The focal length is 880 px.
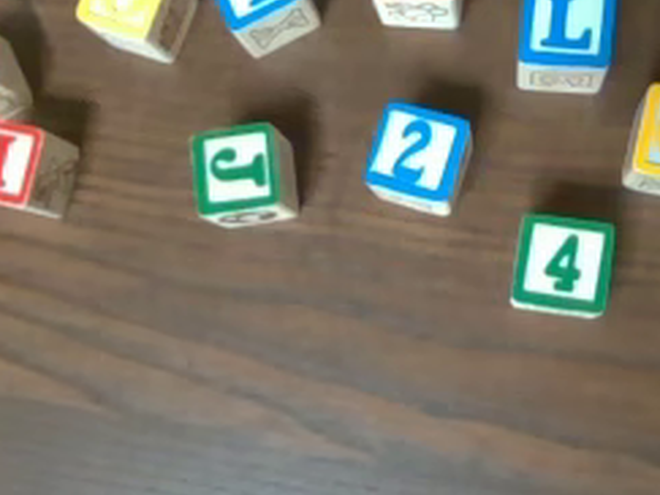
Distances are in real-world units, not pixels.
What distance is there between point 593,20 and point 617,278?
90 millimetres

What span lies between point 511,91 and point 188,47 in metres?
0.13

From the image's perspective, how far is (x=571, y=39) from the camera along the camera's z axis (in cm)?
29.3

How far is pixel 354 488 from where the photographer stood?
1.049 ft

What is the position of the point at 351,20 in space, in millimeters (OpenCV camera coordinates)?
(9, -87, 341)

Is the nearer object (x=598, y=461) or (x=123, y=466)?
(x=598, y=461)

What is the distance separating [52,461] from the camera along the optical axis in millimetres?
343

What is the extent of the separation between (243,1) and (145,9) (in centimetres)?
3.7

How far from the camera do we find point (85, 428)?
342mm

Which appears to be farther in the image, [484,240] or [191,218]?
[191,218]

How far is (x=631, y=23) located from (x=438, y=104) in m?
0.08

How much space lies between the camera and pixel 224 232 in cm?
34.1

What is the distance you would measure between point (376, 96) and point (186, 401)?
0.447 feet

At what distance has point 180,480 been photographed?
333 mm

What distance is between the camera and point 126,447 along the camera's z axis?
338mm

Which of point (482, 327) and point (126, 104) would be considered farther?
point (126, 104)

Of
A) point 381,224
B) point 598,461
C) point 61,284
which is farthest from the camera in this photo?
point 61,284

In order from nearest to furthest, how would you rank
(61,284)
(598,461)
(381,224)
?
(598,461), (381,224), (61,284)

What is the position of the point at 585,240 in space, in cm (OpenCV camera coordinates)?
(8.3, -0.2, 28.4)

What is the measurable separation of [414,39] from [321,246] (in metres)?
0.09

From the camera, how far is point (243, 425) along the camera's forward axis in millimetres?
331

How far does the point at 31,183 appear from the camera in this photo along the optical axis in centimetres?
32.6

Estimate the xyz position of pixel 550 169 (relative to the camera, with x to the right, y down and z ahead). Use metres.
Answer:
(0.080, -0.028, 0.320)
